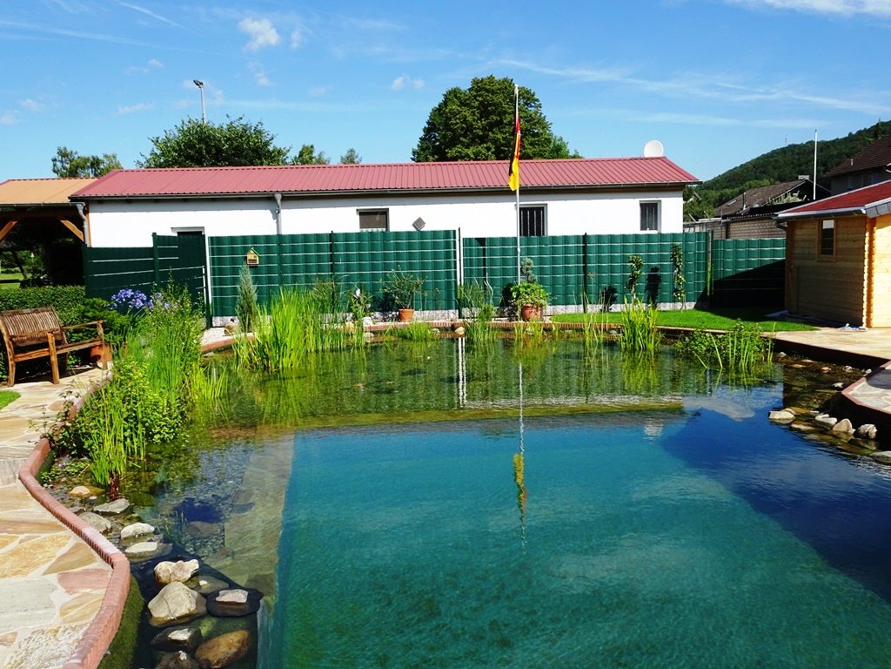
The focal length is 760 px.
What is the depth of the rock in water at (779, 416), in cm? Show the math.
Edges: (768, 417), (794, 414)
Real size ≈ 25.1 cm
Size in pixels = sqrt((794 - 768)^2 + (417 - 414)^2) = 26 px
Distance from the camera = focal length * real size / size in pixels = 760 * 25.1 / 26 = 733.7 cm
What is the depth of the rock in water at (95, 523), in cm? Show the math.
Edges: (83, 512), (109, 531)
Real size ≈ 20.5 cm
Size in pixels = sqrt((109 - 83)^2 + (531 - 512)^2) = 32 px
Distance from the camera = focal length * real size / size in pixels = 760 * 20.5 / 32 = 486.9 cm
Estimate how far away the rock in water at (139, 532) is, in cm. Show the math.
Edges: (119, 533), (155, 529)
Real size ≈ 22.1 cm
Size in pixels = sqrt((155 - 119)^2 + (533 - 529)^2) = 36 px
Distance from the camera = focal length * real size / size in pixels = 760 * 22.1 / 36 = 466.6 cm
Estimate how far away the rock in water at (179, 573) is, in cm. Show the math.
Edges: (153, 572), (199, 569)
Real size ≈ 24.5 cm
Size in pixels = sqrt((199 - 153)^2 + (572 - 569)^2) = 46 px
Distance from the camera = focal length * real size / size in pixels = 760 * 24.5 / 46 = 404.8 cm
